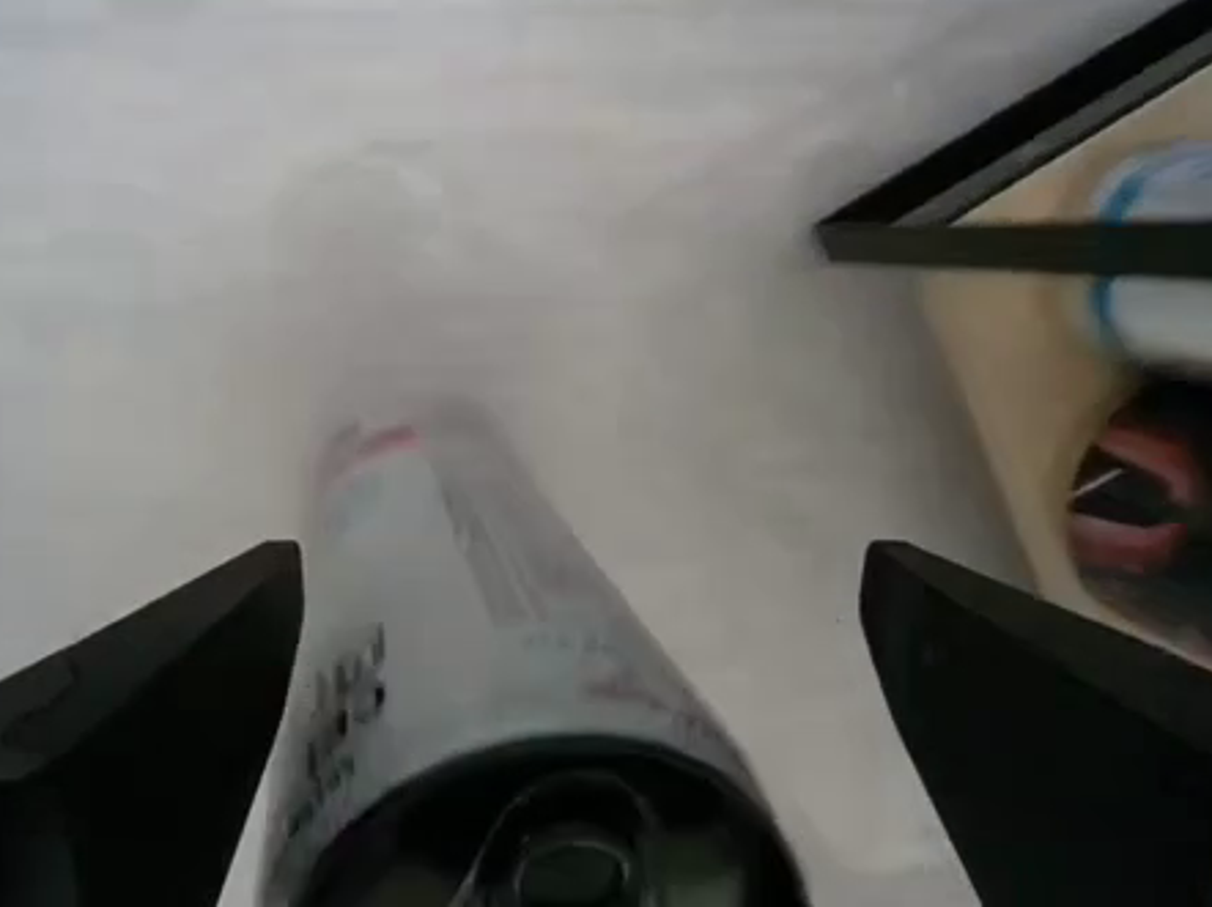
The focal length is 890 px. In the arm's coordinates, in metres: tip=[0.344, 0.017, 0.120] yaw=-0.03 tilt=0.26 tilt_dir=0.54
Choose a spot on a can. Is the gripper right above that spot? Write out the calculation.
Can: at (514, 771)
Spot straight below the gripper: (575, 576)
Error right in the image ≈ -0.015 m
Error up in the image ≈ -0.005 m
Image right, in the arm's axes = (cos(yaw), sin(yaw)) = (cos(-0.03), sin(-0.03)) = (1.000, -0.030)
Image up, in the arm's axes = (-sin(yaw), cos(yaw)) = (0.030, 1.000)
Move = error right × image right + error up × image up = -0.015 × (1.000, -0.030) + (-0.005) × (0.030, 1.000) = (-0.015, -0.005) m
New position = tip + move = (0.344, 0.017) + (-0.015, -0.005) = (0.329, 0.012) m
Distance to move = √((-0.015)² + (-0.005)²) = 0.016 m
Lined up (within 0.02 m)? 0.016 < 0.02, so yes
